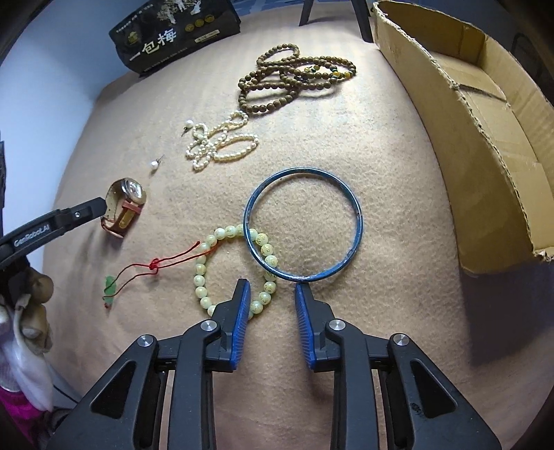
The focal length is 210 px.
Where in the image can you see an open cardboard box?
[484, 139]

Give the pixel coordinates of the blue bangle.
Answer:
[357,221]

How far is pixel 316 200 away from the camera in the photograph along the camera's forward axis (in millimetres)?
127

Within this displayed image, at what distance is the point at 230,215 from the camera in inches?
5.57

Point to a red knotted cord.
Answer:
[154,264]

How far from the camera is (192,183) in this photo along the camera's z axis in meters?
0.160

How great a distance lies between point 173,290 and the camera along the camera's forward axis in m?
0.139

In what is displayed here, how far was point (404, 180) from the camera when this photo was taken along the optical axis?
11.3 cm

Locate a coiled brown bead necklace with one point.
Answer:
(295, 77)

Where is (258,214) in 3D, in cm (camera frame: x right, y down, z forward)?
(-0.9, -1.0, 13.6)

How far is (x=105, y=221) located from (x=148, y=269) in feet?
0.267

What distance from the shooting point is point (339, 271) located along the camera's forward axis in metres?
0.113

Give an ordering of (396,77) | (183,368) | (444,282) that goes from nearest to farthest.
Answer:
(183,368) → (444,282) → (396,77)

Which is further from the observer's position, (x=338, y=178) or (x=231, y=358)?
(x=338, y=178)

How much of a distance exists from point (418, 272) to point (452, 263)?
0.083ft

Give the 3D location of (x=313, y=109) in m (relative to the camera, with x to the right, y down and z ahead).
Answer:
(0.032, -0.096, 0.148)

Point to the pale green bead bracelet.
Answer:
(200, 272)

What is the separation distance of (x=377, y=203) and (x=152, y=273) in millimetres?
169

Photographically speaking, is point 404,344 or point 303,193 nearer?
point 404,344

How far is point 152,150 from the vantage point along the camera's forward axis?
195mm

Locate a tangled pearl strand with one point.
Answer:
[221,141]

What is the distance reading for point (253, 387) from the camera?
0.349ft

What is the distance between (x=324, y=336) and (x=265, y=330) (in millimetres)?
51
